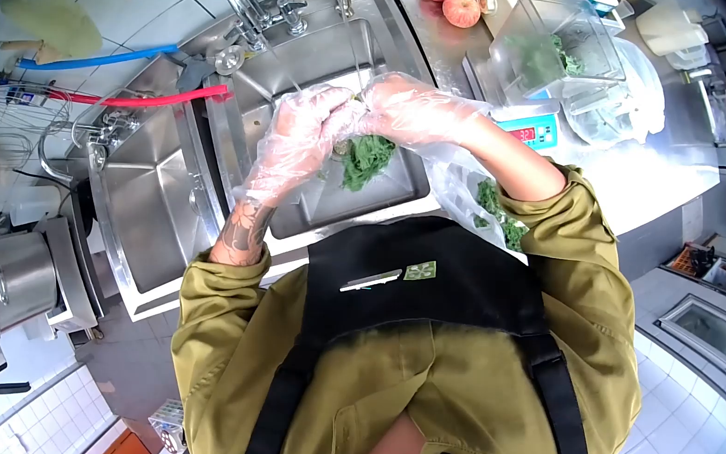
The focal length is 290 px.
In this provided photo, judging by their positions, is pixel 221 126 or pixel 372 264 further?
pixel 221 126

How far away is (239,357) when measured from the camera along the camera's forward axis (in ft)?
0.776

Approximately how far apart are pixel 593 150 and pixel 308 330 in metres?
0.745

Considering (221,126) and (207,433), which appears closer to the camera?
(207,433)

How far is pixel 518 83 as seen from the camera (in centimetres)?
36.2

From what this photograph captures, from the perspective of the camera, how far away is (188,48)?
48.0cm

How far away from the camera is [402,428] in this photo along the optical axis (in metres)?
0.150

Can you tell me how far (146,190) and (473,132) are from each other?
3.397 feet

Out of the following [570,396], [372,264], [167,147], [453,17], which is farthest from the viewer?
[167,147]

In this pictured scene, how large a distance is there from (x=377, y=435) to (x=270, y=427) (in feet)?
0.278

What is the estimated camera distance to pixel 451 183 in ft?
1.622

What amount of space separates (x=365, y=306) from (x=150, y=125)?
1032mm

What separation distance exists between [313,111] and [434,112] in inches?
4.24

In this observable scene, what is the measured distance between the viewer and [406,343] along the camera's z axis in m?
0.211

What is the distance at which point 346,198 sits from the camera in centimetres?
85.5

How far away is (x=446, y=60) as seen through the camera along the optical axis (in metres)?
0.514

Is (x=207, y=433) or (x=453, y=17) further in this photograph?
(x=453, y=17)

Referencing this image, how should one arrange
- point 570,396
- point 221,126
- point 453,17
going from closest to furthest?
point 570,396 < point 453,17 < point 221,126

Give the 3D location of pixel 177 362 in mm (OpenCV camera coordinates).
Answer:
(-205, 146, 241)

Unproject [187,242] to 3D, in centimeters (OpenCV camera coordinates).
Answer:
(-67.2, 4.9, 95.1)

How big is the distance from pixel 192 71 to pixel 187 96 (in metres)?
0.066

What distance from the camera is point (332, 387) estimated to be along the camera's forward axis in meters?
0.192

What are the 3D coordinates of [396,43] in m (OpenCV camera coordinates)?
(0.077, -0.407, 0.537)
